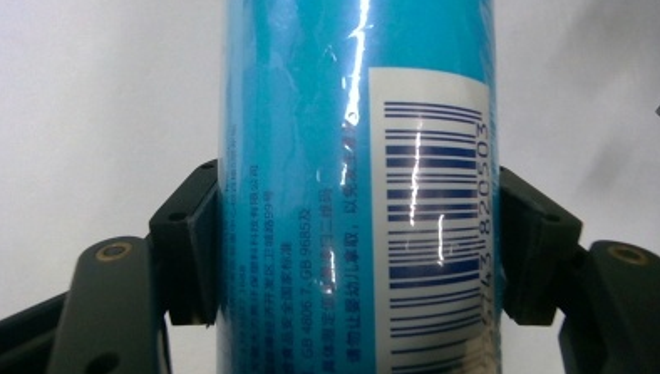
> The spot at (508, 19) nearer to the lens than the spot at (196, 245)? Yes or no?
no
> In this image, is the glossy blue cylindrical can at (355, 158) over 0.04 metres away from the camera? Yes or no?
yes
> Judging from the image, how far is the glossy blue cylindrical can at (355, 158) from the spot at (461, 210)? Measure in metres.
0.022
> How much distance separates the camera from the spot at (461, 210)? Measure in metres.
0.068
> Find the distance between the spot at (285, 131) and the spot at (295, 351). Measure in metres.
0.040
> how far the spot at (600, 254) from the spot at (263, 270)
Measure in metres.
0.065
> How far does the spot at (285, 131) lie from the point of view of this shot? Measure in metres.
0.069
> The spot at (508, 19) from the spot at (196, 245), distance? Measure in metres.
0.188
